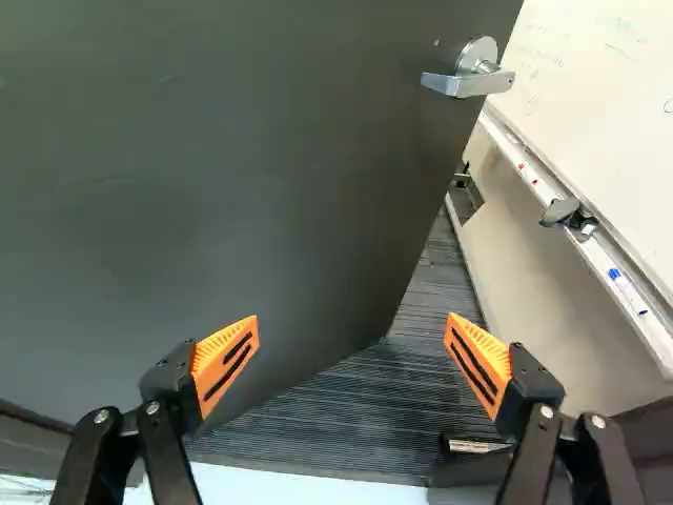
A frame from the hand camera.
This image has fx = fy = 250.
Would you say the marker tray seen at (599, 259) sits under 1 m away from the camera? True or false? True.
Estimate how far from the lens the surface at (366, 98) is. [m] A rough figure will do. About 0.36 m.
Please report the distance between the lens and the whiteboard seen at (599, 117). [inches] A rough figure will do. About 26 in.
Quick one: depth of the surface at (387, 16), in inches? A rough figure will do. About 12 in.
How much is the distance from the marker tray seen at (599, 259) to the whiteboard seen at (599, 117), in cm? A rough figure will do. About 41 cm.
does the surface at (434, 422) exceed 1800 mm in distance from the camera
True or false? False.
